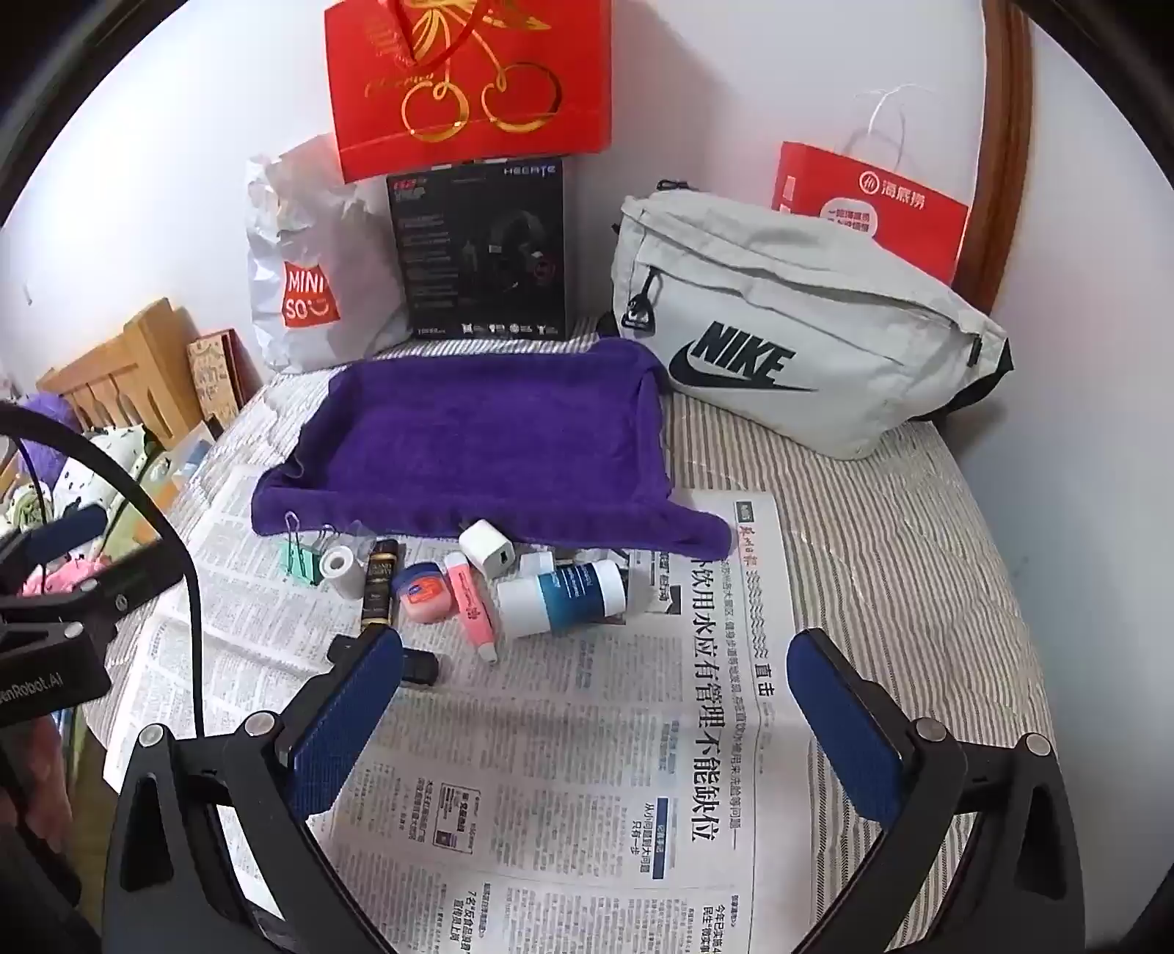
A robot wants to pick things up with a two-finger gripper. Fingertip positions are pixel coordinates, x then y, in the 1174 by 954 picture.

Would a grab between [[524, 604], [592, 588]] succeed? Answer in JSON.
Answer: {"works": false, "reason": "too_narrow"}

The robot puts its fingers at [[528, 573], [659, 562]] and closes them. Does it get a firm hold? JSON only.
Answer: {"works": false, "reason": "slips"}

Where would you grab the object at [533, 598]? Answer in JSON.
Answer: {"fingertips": [[495, 616], [625, 589]]}

